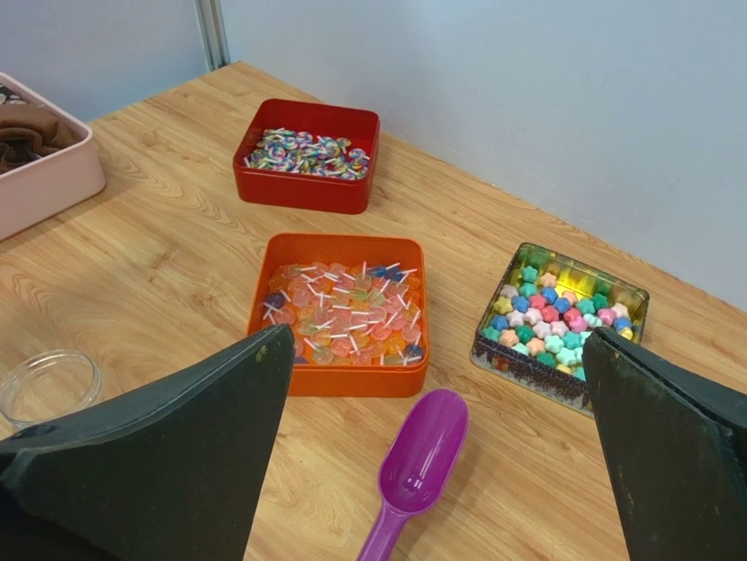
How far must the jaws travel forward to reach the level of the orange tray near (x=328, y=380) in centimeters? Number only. 16.1
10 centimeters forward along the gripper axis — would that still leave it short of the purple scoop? no
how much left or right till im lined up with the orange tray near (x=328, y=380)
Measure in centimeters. left by 11.0
